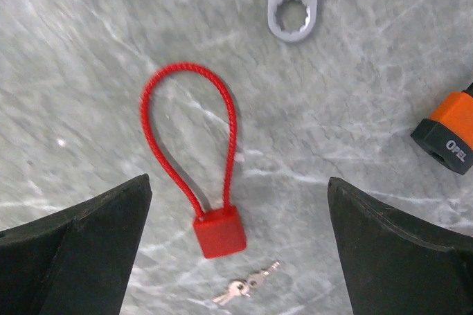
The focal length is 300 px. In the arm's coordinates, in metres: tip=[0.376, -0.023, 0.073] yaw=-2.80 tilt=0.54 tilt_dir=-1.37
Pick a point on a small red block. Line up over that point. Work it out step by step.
Small red block: at (220, 232)
Where the gripper would land: (234, 144)
Offset right in the image ≈ -0.011 m
Offset up in the image ≈ -0.063 m
Image right, in the arm's axes = (cos(yaw), sin(yaw)) = (cos(-2.80), sin(-2.80)) = (-0.942, -0.335)
Image up, in the arm's axes = (-sin(yaw), cos(yaw)) = (0.335, -0.942)
Move = offset right × image right + offset up × image up = -0.011 × (-0.942, -0.335) + (-0.063) × (0.335, -0.942) = (-0.011, 0.063) m
Goal = tip + move = (0.376, -0.023) + (-0.011, 0.063) = (0.365, 0.040) m
Length of the move = √((-0.011)² + 0.063²) = 0.064 m
Lined up already (within 0.02 m)? 0.064 ≥ 0.02, so no
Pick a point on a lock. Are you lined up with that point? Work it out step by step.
Lock: at (454, 134)
Where the gripper would land: (234, 144)
Offset right in the image ≈ 0.146 m
Offset up in the image ≈ 0.008 m
Image right, in the arm's axes = (cos(yaw), sin(yaw)) = (cos(-2.80), sin(-2.80)) = (-0.942, -0.335)
Image up, in the arm's axes = (-sin(yaw), cos(yaw)) = (0.335, -0.942)
Move = offset right × image right + offset up × image up = 0.146 × (-0.942, -0.335) + 0.008 × (0.335, -0.942) = (-0.135, -0.056) m
Goal = tip + move = (0.376, -0.023) + (-0.135, -0.056) = (0.241, -0.079) m
Length of the move = √((-0.135)² + (-0.056)²) = 0.146 m
Lined up (within 0.02 m)? 0.146 ≥ 0.02, so no
